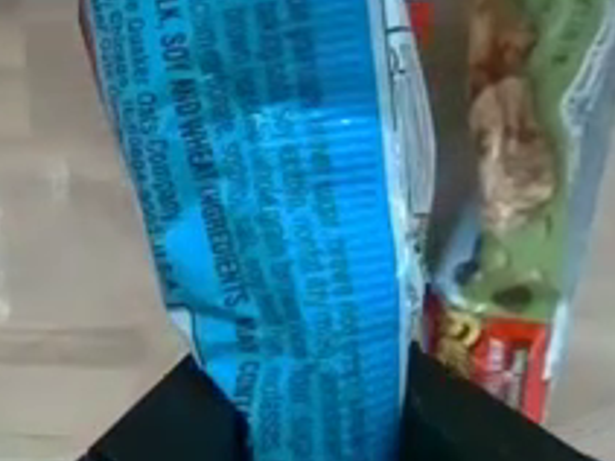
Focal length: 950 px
| camera depth of the spot at pixel [243, 10] (centimetres) | 7.8 |
| nearer item, the spot at pixel [275, 53] vs the spot at pixel [461, 156] | spot at pixel [275, 53] |
| 3D dist the spot at pixel [444, 194] to the blue-wrapped bar at [272, 202] (centimetres) | 10.8 |
| nearest pick (the blue-wrapped bar at [272, 202], the spot at pixel [7, 436]) | blue-wrapped bar at [272, 202] |
